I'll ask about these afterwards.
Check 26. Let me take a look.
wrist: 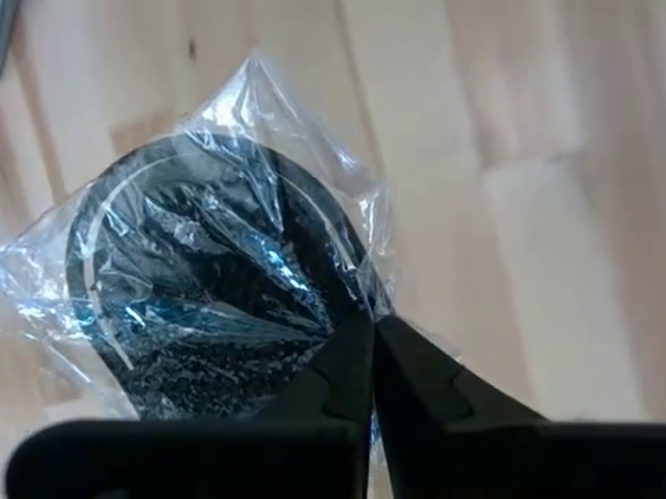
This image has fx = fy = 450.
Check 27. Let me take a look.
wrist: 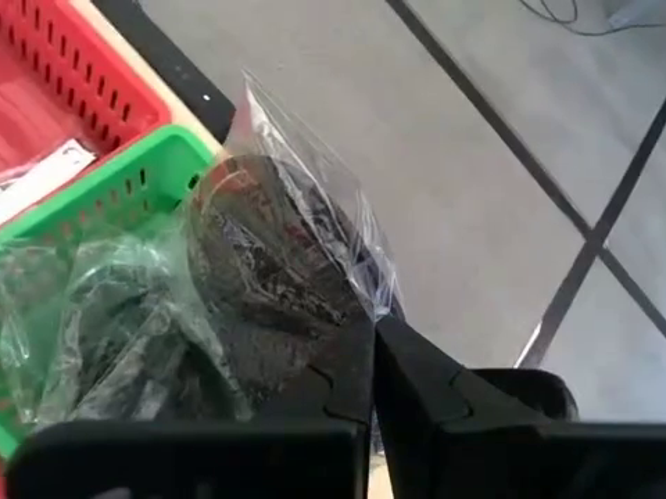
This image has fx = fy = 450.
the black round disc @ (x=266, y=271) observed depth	0.12m.
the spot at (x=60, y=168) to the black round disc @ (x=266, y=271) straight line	0.13m.
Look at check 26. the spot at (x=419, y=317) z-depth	0.22m.
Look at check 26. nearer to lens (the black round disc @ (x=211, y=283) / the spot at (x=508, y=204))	The black round disc @ (x=211, y=283).
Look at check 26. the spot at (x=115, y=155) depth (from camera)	0.24m.
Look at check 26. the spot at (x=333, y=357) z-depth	0.08m.
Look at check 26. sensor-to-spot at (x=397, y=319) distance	0.10m.
